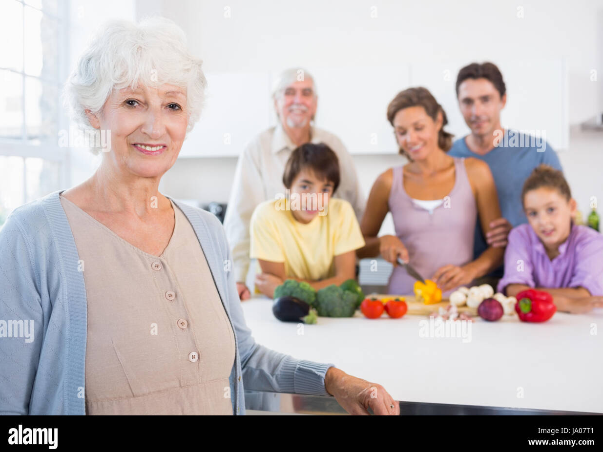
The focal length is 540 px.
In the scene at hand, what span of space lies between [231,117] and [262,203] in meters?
1.52

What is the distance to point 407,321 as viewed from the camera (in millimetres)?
1436

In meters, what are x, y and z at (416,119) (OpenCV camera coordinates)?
(0.38, -0.35, 1.80)

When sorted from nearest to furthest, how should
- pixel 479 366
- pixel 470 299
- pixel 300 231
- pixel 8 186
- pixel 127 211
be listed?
pixel 127 211 < pixel 479 366 < pixel 470 299 < pixel 300 231 < pixel 8 186

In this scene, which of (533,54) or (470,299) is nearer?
(470,299)

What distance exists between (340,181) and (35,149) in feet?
5.19

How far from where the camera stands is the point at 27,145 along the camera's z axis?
2.56 meters

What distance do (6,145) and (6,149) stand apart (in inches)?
0.8

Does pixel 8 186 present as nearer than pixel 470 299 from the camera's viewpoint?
No

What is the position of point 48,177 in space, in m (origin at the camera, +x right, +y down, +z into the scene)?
(-1.30, -0.25, 2.78)

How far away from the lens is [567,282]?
1.65 metres

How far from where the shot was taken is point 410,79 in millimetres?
3070

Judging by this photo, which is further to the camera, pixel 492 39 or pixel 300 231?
pixel 492 39

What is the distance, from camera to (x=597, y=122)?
2.86 metres

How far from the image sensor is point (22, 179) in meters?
2.53

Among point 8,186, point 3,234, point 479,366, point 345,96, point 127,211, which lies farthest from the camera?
point 345,96

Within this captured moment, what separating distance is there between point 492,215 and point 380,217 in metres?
0.38

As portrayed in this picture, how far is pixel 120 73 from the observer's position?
80cm

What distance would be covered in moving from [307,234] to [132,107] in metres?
1.02

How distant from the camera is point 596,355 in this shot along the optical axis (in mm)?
1078

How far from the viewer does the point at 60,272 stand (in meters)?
0.75

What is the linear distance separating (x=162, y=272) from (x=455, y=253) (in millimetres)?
1225

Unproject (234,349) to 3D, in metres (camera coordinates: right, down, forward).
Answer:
(-0.11, 0.21, 0.90)
